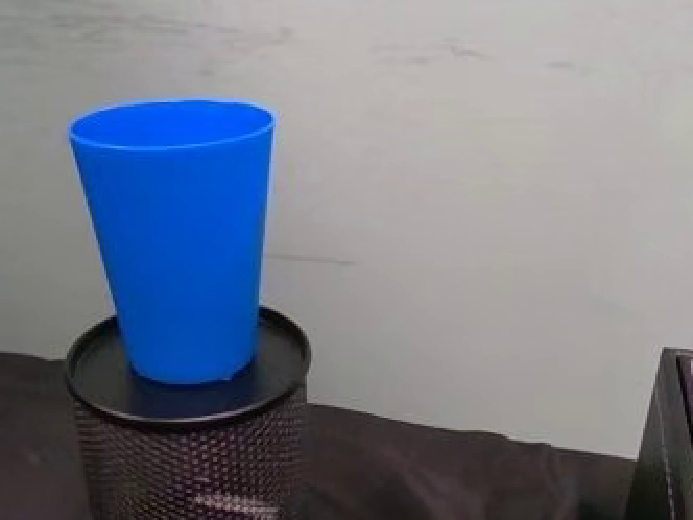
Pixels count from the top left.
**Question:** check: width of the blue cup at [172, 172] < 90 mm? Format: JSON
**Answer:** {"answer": true}

